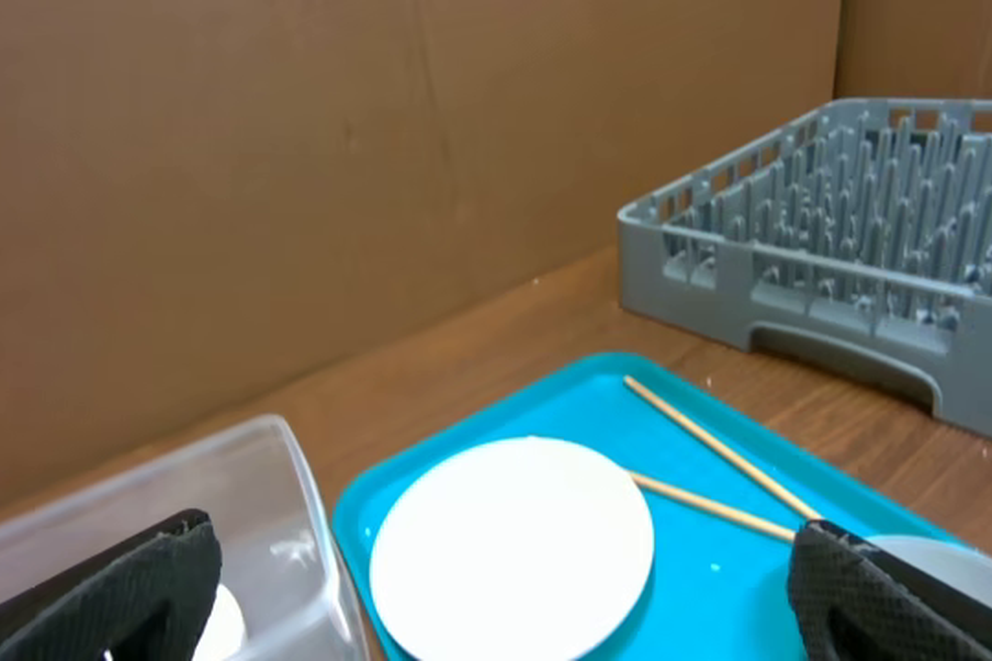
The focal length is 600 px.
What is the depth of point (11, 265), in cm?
50.3
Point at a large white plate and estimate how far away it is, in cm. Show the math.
Pixel: (511, 557)
Edges: (373, 548), (653, 548)
Size in pixels = 653 - 373 = 280 px
True size ≈ 18.5 cm
Distance from the camera = focal length * true size / size in pixels = 600 * 18.5 / 280 = 39.6 cm
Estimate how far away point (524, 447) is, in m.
0.47
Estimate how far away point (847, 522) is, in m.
0.38
